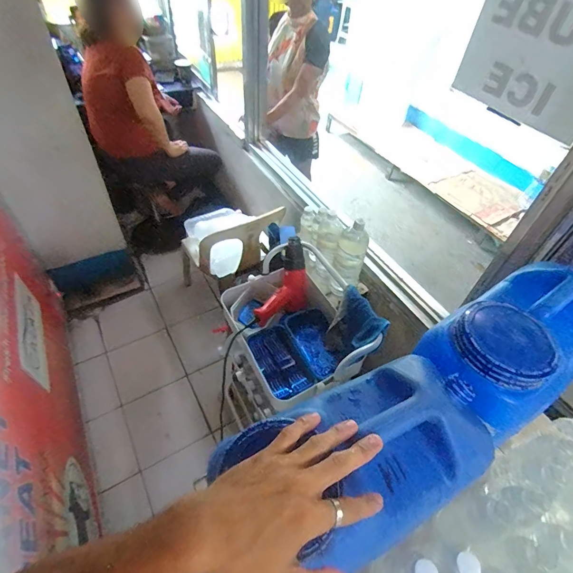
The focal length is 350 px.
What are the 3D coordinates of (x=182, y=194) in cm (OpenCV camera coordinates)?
(-64.9, -57.5, 220.6)

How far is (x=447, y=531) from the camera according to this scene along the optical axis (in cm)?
59.0

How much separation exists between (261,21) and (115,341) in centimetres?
157.3

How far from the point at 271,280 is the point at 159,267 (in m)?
1.14

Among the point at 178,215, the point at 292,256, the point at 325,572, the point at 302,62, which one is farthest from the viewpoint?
the point at 178,215

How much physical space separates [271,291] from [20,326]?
2.665ft

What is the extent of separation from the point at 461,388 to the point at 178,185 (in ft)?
6.76

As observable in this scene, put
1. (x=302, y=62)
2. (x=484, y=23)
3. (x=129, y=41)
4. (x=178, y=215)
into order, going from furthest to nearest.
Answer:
(x=178, y=215) → (x=129, y=41) → (x=302, y=62) → (x=484, y=23)

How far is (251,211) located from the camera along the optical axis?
5.766 feet

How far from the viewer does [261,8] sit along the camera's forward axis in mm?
1339

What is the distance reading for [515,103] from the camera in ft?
2.19

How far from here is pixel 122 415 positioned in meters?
1.57

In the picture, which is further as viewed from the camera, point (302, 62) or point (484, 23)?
point (302, 62)

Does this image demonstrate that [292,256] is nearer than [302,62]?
Yes

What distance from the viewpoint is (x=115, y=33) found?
65.67 inches

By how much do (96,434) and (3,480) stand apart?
0.84m

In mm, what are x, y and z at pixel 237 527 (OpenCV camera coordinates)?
(-37, 181, 264)

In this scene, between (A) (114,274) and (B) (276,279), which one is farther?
(A) (114,274)

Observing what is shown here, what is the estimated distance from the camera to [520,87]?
2.139 ft

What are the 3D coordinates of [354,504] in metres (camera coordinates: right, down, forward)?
(0.061, 0.194, 0.314)

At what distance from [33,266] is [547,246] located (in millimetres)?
1803

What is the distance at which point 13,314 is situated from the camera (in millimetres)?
1112

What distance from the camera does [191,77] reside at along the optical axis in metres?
1.99
